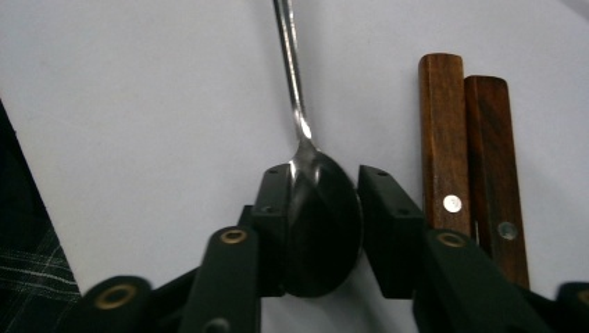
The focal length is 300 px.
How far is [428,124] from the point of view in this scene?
11.0 centimetres

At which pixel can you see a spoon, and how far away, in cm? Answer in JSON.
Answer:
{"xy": [320, 229], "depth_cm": 8.4}

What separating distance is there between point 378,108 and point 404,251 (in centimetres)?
7.1

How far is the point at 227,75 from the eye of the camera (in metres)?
0.134

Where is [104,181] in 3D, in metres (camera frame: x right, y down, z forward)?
(-0.076, 0.005, 0.121)

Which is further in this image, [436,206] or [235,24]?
[235,24]

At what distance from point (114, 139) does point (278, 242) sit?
96 millimetres

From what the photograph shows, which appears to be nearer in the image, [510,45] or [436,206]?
[436,206]

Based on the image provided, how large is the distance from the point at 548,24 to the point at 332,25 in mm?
95

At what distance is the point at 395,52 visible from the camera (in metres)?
0.133

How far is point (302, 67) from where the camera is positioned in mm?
133

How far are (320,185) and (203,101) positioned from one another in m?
0.072

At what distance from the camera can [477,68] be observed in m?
0.127

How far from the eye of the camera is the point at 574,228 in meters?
0.103

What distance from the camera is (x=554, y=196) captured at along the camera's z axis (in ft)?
0.353

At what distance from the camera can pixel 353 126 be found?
0.400 ft

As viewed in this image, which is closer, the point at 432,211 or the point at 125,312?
the point at 125,312

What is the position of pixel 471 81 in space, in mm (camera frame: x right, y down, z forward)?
(68, -33, 115)
